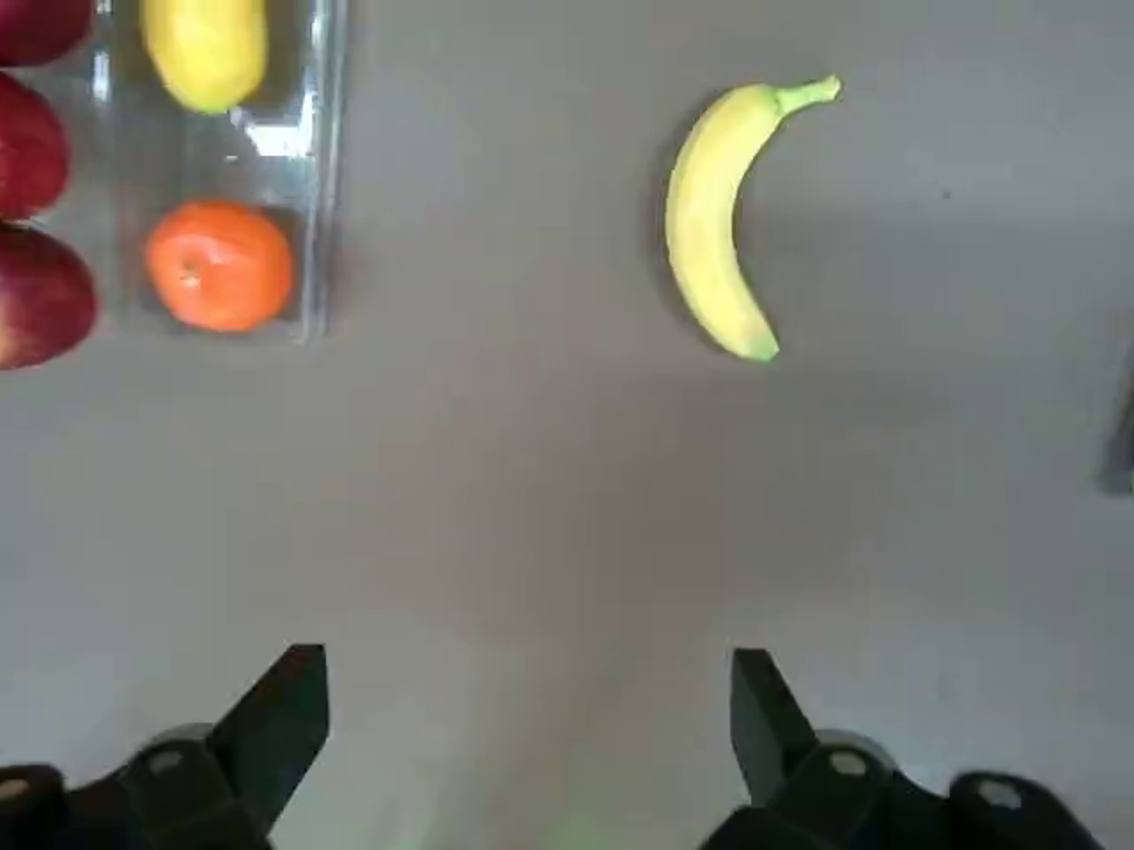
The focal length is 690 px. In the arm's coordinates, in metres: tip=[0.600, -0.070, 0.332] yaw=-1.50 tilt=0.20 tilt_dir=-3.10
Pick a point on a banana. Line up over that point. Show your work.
Banana: pixel (722, 215)
Spot straight below the gripper: (568, 352)
Gap right in the picture ≈ 0.095 m
Gap up in the picture ≈ 0.091 m
Picture right, in the arm's axes = (cos(yaw), sin(yaw)) = (cos(-1.50), sin(-1.50)) = (0.071, -0.997)
Picture up, in the arm's axes = (-sin(yaw), cos(yaw)) = (0.997, 0.071)
Move = gap right × picture right + gap up × picture up = 0.095 × (0.071, -0.997) + 0.091 × (0.997, 0.071) = (0.097, -0.088) m
Target = tip + move = (0.600, -0.070) + (0.097, -0.088) = (0.697, -0.158) m
Length of the move = √(0.097² + (-0.088)²) = 0.131 m
Lined up already (within 0.02 m)? 0.131 ≥ 0.02, so no
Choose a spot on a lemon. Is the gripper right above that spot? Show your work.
Lemon: pixel (201, 45)
Spot straight below the gripper: (568, 352)
Gap right in the picture ≈ -0.181 m
Gap up in the picture ≈ 0.176 m
Picture right, in the arm's axes = (cos(yaw), sin(yaw)) = (cos(-1.50), sin(-1.50)) = (0.071, -0.997)
Picture up, in the arm's axes = (-sin(yaw), cos(yaw)) = (0.997, 0.071)
Move = gap right × picture right + gap up × picture up = -0.181 × (0.071, -0.997) + 0.176 × (0.997, 0.071) = (0.163, 0.193) m
Target = tip + move = (0.600, -0.070) + (0.163, 0.193) = (0.763, 0.123) m
Length of the move = √(0.163² + 0.193²) = 0.253 m
Lined up (within 0.02 m)? 0.253 ≥ 0.02, so no
